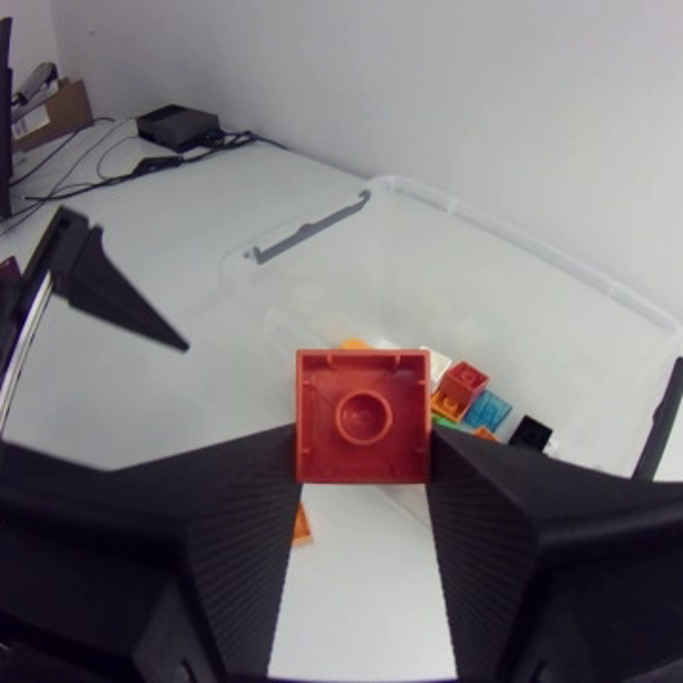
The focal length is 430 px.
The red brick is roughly 3.1 centimeters across.
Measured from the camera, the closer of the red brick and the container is the red brick.
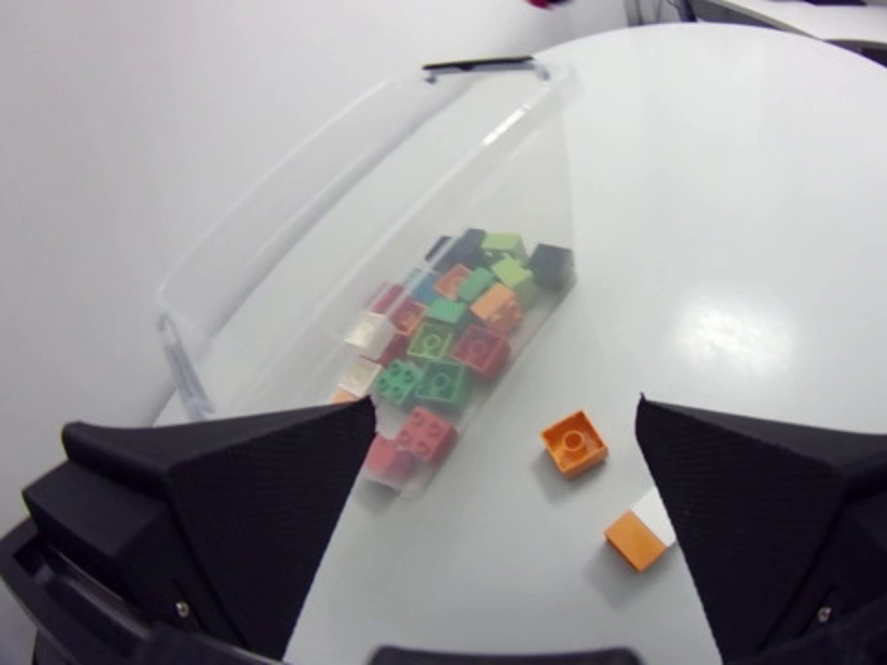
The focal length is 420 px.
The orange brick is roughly 3.5 centimeters across.
